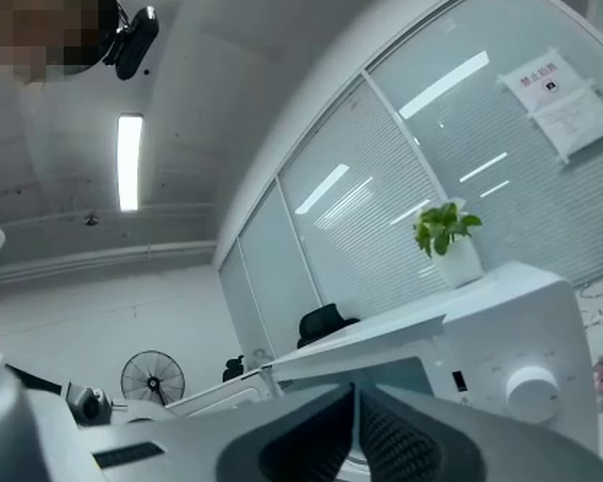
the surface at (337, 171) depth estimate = 141 centimetres
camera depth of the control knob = 6 centimetres
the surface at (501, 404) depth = 8 centimetres
